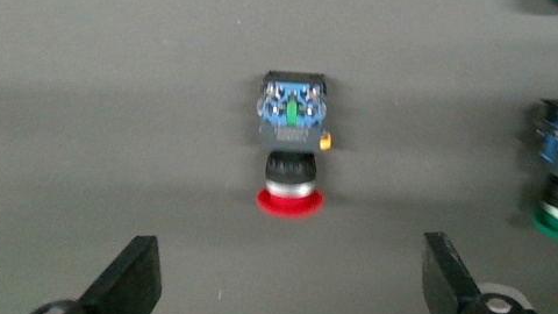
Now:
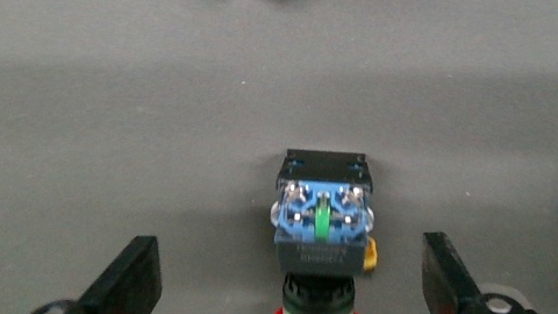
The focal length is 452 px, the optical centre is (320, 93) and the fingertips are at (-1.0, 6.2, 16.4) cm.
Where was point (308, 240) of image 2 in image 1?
[282, 125]
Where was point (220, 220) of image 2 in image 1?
[220, 124]
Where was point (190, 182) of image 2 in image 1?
[199, 95]
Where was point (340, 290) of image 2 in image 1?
[305, 162]
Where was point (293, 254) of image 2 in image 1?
[272, 135]
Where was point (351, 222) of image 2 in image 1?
[311, 113]
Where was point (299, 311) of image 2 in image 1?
[277, 177]
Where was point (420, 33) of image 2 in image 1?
out of view
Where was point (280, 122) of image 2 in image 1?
[264, 50]
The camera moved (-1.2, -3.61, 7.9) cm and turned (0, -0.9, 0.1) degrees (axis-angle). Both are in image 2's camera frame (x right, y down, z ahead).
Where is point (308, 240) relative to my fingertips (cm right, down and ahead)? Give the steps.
Same point in image 1: (282, 125)
Lens distortion: small
Without the rotation = (282, 125) rotated by (0, 0.9, -0.1) degrees = (289, 125)
Disparity in y = 125 − 240 = -115 px
Pixels from centre = 125 − 93 = 32 px
Depth = (focal length × move down − pixels from centre × move ahead) ÷ disparity = (452 × (-3.61) − 32 × 7.9) ÷ (-115) = (-1631.72 − 252.8) ÷ (-115) = -1884.52 ÷ (-115) = 16.4 cm
Right of the camera = (x − centre x) × depth ÷ focal length = (308 − 320) × 16.4 ÷ 452 = -0.4 cm
Down from the camera = (y − centre y) × depth ÷ focal length = (240 − 93) × 16.4 ÷ 452 = 5.3 cm
From the fingertips = (right, down, depth) − fingertips = (-0.4, 5.3, 16.4) − (-1.0, 6.2, 16.4) = (0.6, -0.9, 0.0) cm
Between the fingers? yes
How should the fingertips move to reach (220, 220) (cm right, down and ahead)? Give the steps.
Same point in image 1: (220, 124)
Lens distortion: small
Without the rotation = (220, 124) rotated by (0, 0.9, -0.1) degrees = (227, 124)
Disparity in y = 124 − 220 = -96 px
Pixels from centre = 124 − 93 = 31 px
Depth = (focal length × move down − pixels from centre × move ahead) ÷ disparity = (452 × (-3.61) − 31 × 7.9) ÷ (-96) = (-1631.72 − 244.9) ÷ (-96) = -1876.62 ÷ (-96) = 19.5 cm
Right of the camera = (x − centre x) × depth ÷ focal length = (220 − 320) × 19.5 ÷ 452 = -4.3 cm
Down from the camera = (y − centre y) × depth ÷ focal length = (220 − 93) × 19.5 ÷ 452 = 5.5 cm
From the fingertips = (right, down, depth) − fingertips = (-4.3, 5.5, 19.5) − (-1.0, 6.2, 16.4) = (-3.3, -0.7, 3.1) cm
Between the fingers? no
